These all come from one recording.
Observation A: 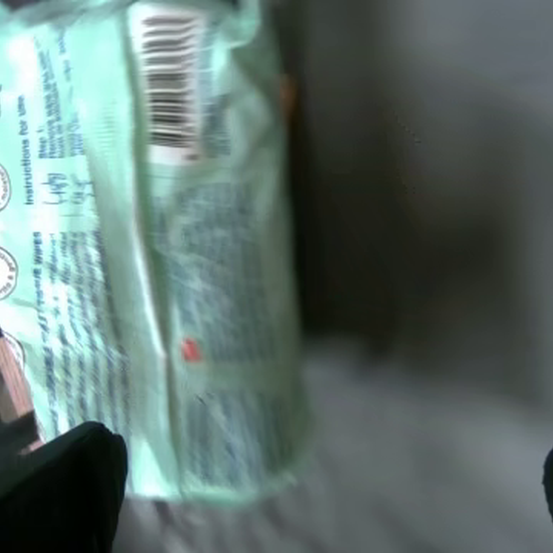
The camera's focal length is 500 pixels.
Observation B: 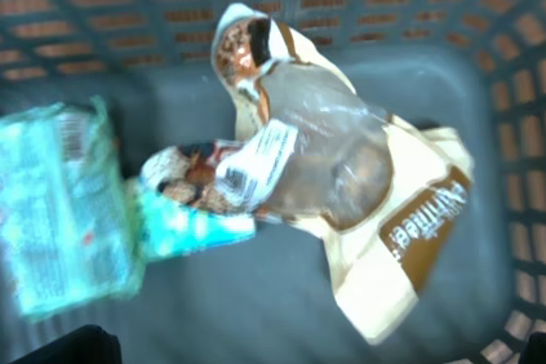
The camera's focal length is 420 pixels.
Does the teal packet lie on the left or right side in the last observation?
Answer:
left
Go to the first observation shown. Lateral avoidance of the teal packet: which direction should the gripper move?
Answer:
right
